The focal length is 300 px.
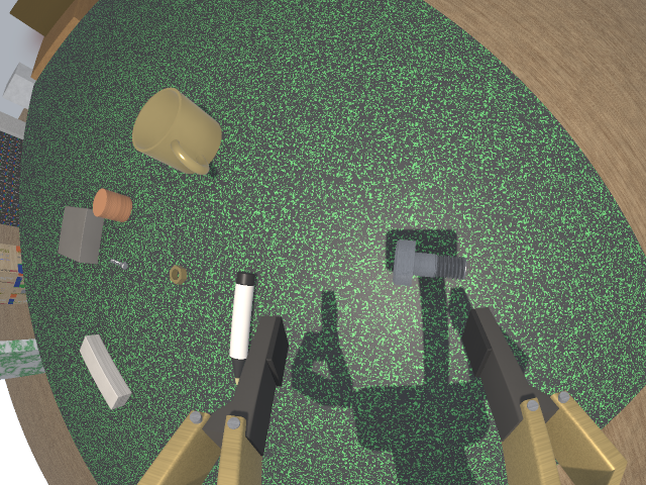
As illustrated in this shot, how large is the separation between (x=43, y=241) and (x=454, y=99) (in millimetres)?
797

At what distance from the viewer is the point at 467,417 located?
0.225m

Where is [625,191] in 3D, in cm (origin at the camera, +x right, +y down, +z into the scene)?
(113.4, -19.7, 70.6)

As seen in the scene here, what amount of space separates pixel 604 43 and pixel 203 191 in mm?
1778

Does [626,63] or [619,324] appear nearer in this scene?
[619,324]

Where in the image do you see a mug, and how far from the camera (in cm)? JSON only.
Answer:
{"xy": [183, 132], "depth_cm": 27.5}

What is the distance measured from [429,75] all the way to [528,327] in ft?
0.904

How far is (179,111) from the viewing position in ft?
0.855

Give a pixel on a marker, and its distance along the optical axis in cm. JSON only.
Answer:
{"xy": [241, 320], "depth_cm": 28.0}

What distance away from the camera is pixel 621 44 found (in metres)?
0.711

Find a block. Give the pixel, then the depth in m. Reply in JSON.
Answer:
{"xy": [104, 372], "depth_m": 0.326}

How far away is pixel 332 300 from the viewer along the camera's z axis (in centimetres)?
27.5

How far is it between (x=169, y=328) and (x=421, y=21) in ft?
1.596

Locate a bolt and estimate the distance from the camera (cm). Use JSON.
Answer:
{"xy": [424, 265], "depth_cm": 22.9}

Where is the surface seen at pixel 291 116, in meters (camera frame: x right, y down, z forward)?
(-0.037, -0.139, 0.312)

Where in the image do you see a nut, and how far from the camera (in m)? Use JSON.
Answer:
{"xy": [181, 274], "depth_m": 0.317}

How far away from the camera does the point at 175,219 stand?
13.43 inches

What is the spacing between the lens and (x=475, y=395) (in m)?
0.227

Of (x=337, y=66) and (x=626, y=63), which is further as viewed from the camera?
(x=626, y=63)

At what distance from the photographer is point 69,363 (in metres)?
0.400

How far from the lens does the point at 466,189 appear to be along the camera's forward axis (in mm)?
252

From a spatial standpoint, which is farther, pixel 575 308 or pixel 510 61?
pixel 510 61

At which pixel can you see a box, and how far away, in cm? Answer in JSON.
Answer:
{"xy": [81, 234], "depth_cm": 35.3}
